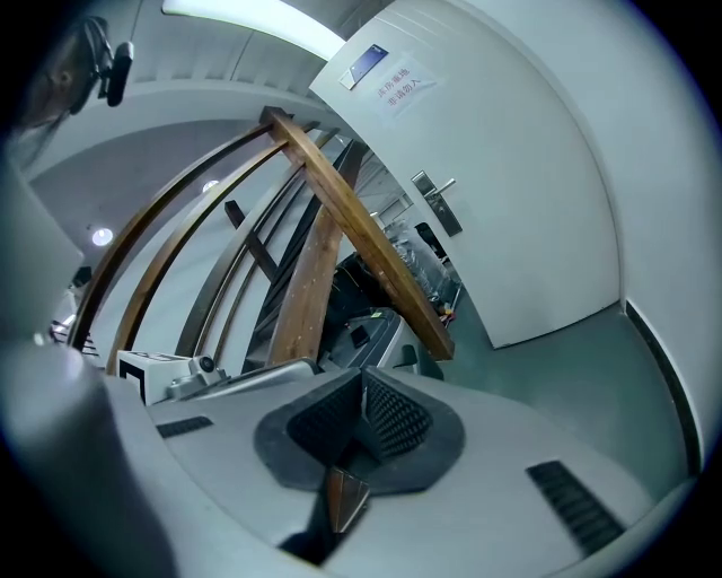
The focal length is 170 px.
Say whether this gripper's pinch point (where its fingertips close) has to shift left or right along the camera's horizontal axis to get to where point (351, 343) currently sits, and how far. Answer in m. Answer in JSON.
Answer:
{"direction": "left", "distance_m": 0.045}

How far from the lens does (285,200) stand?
2416 mm

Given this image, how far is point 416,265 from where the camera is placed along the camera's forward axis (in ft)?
5.01

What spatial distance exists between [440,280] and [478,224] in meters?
1.06

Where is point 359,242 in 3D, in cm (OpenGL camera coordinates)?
(-2.0, 27.6, -104.0)

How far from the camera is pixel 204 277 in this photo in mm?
1459

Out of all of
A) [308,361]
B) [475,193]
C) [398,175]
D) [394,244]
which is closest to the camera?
[308,361]

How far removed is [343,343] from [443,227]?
75.7 centimetres

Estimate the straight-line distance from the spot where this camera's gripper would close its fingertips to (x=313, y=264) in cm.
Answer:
78.4

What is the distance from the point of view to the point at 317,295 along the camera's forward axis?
0.79 metres

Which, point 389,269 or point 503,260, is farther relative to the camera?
point 389,269

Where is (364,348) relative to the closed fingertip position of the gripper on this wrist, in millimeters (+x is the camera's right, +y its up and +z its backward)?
(17, -207, -588)

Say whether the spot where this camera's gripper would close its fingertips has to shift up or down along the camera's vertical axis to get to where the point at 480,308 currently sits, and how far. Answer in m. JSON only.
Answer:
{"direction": "down", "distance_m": 0.075}

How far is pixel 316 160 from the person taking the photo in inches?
35.78

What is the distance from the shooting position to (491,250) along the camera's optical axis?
0.70 metres

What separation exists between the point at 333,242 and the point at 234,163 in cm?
219.6

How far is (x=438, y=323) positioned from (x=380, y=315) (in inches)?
22.04

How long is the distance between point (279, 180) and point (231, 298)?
1.51 meters

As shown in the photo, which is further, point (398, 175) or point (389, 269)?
point (389, 269)

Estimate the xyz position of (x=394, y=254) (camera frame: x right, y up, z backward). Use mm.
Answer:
(202, 204, -1066)

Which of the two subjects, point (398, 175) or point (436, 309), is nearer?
point (398, 175)

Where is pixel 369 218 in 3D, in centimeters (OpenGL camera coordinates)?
(4.4, 42.9, -103.1)

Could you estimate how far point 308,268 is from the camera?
2.660 feet

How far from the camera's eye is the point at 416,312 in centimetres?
108.7

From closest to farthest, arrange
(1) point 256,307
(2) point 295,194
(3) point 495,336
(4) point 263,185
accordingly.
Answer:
1. (3) point 495,336
2. (1) point 256,307
3. (4) point 263,185
4. (2) point 295,194

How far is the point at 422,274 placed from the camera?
1.54 m

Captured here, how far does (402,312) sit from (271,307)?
1.10 m
